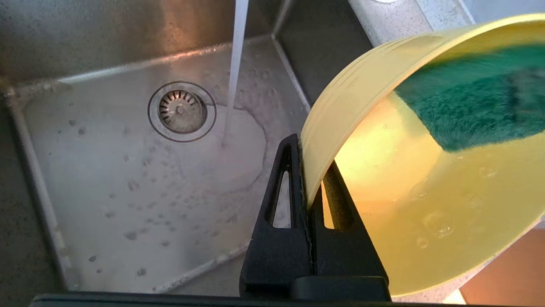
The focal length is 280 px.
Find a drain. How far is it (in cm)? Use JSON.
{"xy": [182, 105], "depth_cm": 52.1}
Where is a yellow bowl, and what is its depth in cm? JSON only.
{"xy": [447, 205], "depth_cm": 15.4}
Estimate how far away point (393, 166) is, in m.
0.162
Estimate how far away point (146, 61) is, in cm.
52.1
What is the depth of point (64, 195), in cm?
43.1
